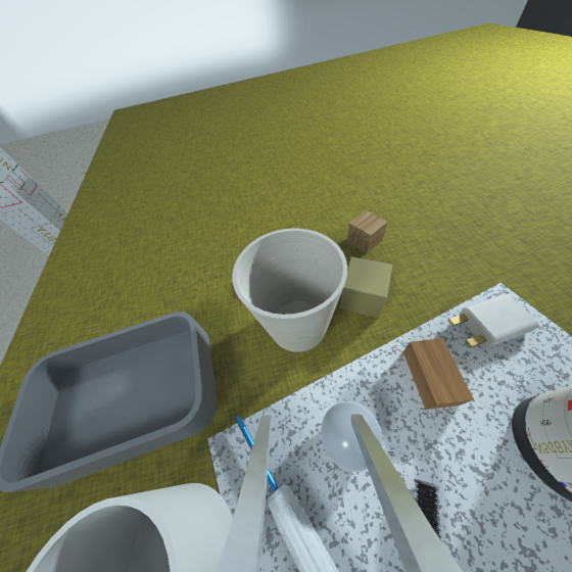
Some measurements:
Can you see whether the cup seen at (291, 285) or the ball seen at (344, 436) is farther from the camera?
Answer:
The cup is the more distant one.
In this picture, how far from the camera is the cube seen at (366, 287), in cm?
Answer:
Approximately 22.2 cm.
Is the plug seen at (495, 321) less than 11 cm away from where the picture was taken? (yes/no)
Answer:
No.
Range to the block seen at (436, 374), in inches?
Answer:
It's roughly 7.4 in from the lens.
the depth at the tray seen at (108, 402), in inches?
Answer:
It's 8.8 in away.
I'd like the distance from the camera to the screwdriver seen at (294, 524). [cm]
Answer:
About 15.1 cm.
